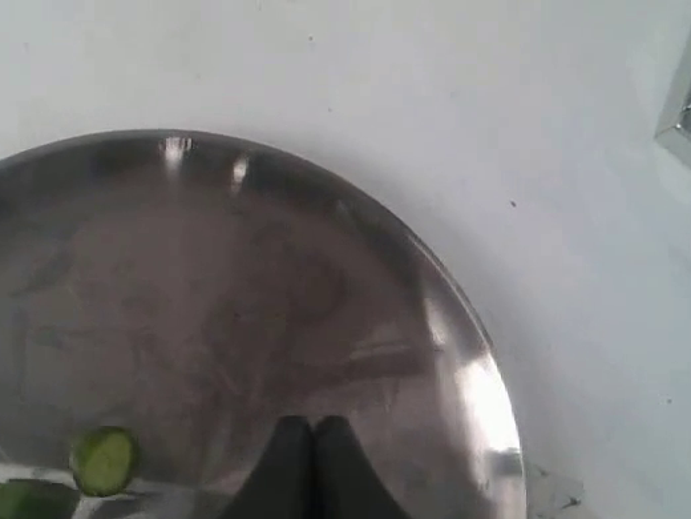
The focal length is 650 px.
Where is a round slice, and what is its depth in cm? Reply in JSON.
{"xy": [104, 453], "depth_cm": 22.5}
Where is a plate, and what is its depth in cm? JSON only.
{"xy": [181, 286], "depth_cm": 24.9}
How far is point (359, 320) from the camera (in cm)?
26.6
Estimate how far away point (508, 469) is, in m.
0.269
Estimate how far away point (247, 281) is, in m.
0.257
